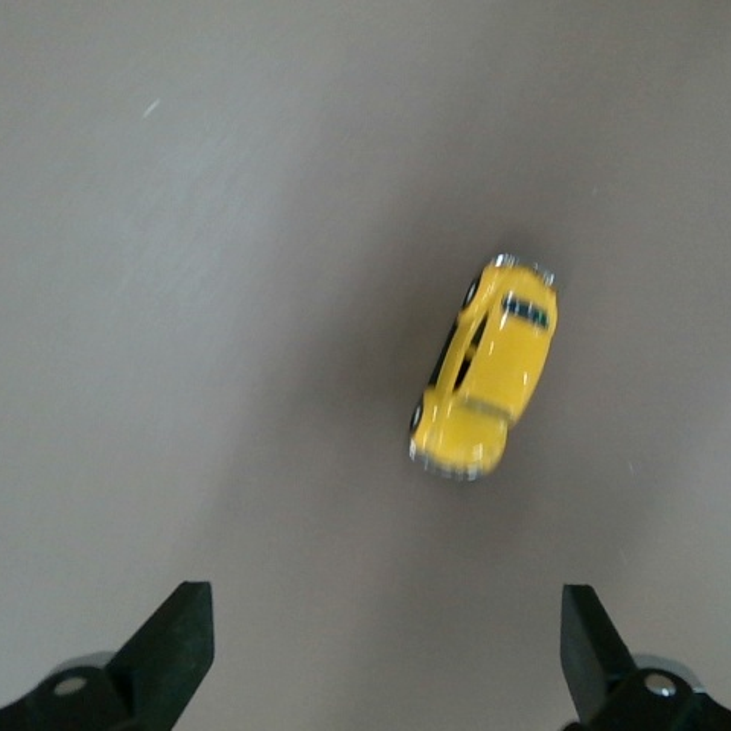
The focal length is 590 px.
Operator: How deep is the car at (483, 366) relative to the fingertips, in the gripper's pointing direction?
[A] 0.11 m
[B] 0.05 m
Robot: [A]
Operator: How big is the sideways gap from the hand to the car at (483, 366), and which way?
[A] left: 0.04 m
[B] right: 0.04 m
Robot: [B]
